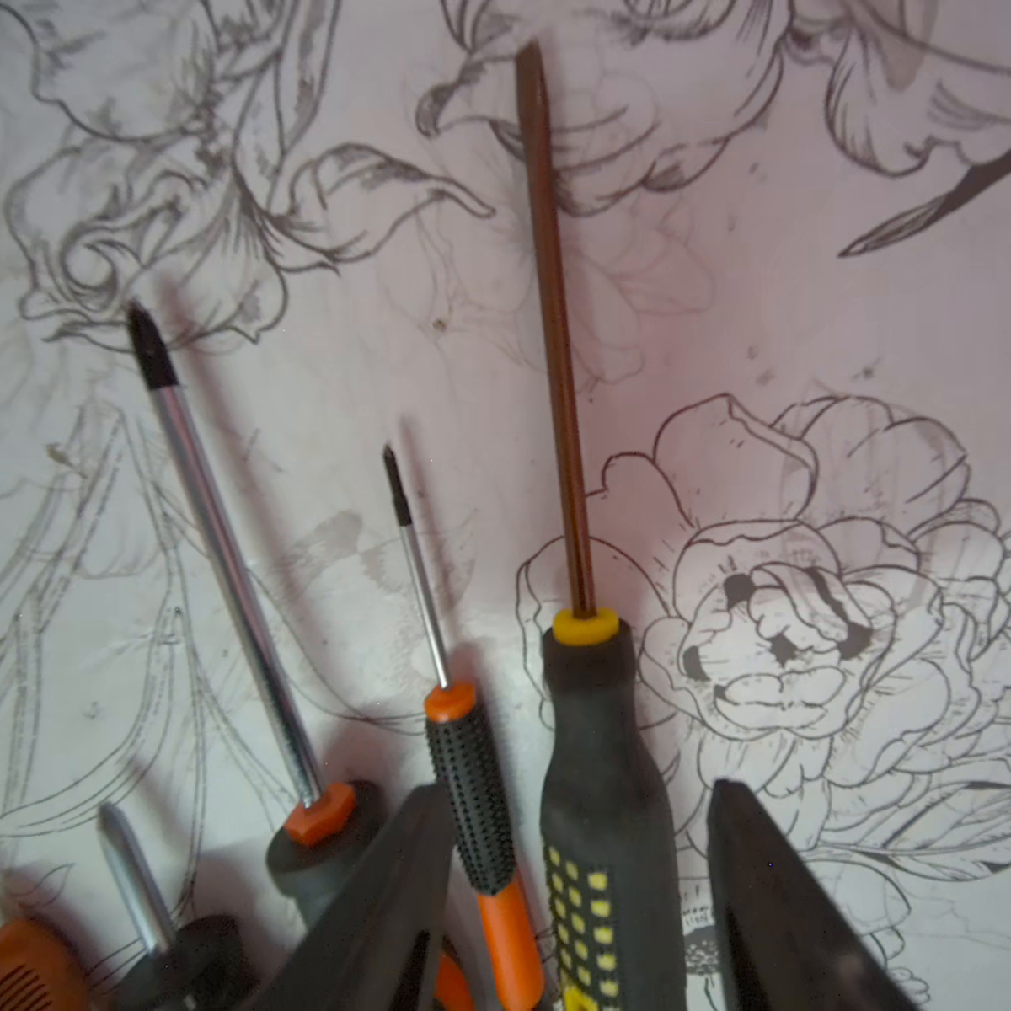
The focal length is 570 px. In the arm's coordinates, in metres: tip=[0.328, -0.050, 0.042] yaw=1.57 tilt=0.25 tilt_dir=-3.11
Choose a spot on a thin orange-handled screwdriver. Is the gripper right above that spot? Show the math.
Thin orange-handled screwdriver: pixel (476, 788)
Spot straight below the gripper: (583, 757)
Offset right in the image ~ -0.023 m
Offset up in the image ~ -0.014 m
Image right, in the arm's axes = (cos(yaw), sin(yaw)) = (cos(1.57), sin(1.57)) = (0.001, 1.000)
Image up, in the arm's axes = (-sin(yaw), cos(yaw)) = (-1.000, 0.001)
Move = offset right * image right + offset up * image up = -0.023 * (0.001, 1.000) + (-0.014) * (-1.000, 0.001) = (0.014, -0.023) m
Target = tip + move = (0.328, -0.050) + (0.014, -0.023) = (0.342, -0.073) m
Length of the move = sqrt(0.014**2 + (-0.023)**2) = 0.027 m
Lined up (within 0.02 m)? 0.027 >= 0.02, so no
